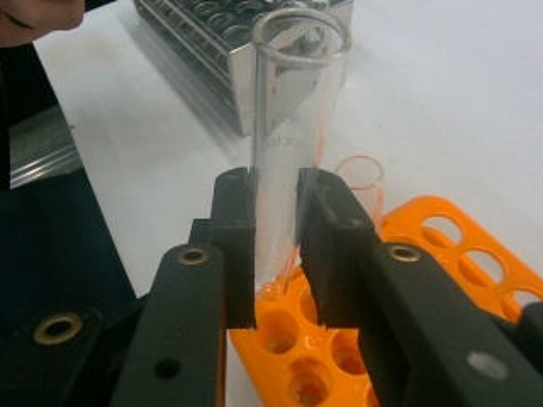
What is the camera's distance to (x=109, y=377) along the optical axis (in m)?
0.061

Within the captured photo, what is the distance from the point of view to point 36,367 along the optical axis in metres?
0.051

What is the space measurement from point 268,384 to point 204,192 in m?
0.152

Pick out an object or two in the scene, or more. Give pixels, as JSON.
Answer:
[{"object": "clear tube", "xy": [291, 153]}]

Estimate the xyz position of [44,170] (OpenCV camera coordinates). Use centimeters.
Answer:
(-75.8, -11.1, 118.2)

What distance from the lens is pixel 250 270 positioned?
0.081m

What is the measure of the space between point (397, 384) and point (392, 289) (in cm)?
1.7

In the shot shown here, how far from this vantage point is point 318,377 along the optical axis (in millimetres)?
146

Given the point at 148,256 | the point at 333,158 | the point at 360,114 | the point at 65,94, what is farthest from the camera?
the point at 65,94

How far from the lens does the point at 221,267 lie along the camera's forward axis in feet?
0.231

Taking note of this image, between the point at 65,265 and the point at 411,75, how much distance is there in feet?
1.078

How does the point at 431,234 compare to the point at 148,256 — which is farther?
the point at 148,256

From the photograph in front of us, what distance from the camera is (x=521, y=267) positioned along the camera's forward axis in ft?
0.534

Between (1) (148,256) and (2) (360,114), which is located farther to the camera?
(2) (360,114)

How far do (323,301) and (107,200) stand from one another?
226 mm

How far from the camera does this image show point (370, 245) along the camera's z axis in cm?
7.9

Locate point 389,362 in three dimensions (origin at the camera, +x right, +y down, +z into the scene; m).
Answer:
(0.022, 0.030, 0.071)

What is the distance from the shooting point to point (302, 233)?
0.096m
